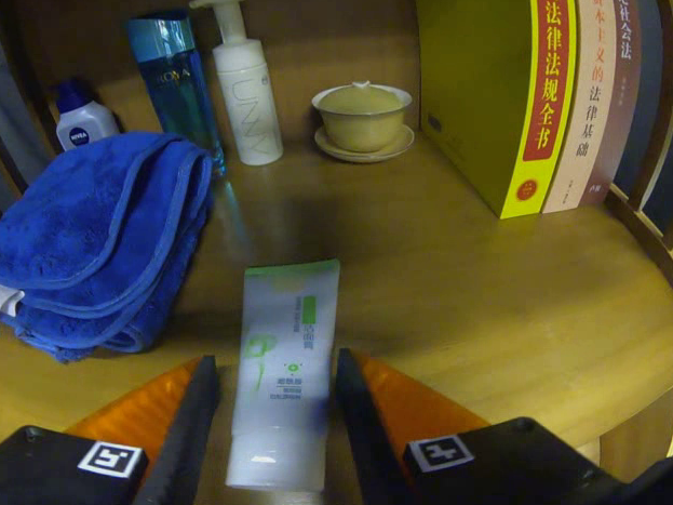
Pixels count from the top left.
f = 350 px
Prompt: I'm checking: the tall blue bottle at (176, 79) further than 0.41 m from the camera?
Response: no

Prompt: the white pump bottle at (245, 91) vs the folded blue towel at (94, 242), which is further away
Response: the white pump bottle

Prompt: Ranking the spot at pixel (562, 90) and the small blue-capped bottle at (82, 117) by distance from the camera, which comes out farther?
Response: the small blue-capped bottle at (82, 117)

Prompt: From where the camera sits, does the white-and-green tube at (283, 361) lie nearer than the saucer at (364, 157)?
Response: yes

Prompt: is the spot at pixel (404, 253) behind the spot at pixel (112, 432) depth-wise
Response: yes

